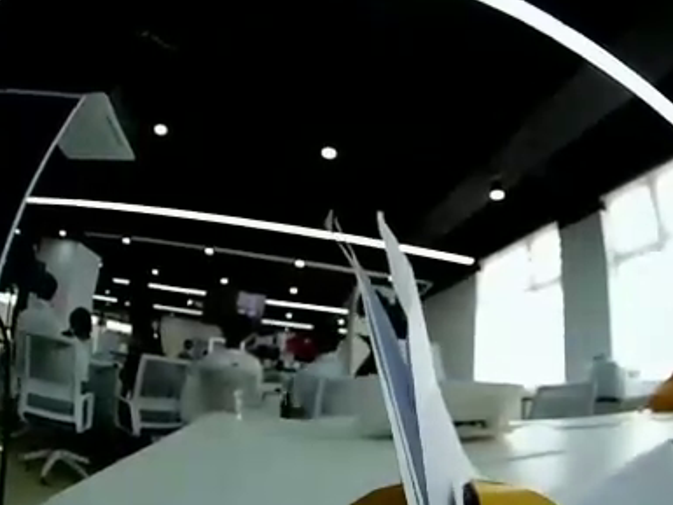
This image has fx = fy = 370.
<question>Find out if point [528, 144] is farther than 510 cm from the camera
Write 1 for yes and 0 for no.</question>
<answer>0</answer>
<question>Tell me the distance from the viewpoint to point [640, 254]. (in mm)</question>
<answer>Its depth is about 2296 mm.</answer>
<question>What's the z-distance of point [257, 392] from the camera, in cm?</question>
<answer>About 220.3 cm from the camera.</answer>
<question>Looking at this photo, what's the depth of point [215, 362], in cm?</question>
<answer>232.6 cm, roughly.</answer>
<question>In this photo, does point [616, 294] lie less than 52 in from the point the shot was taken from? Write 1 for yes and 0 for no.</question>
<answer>0</answer>
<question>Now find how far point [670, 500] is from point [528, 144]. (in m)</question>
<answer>I'd say 3.042 m.</answer>
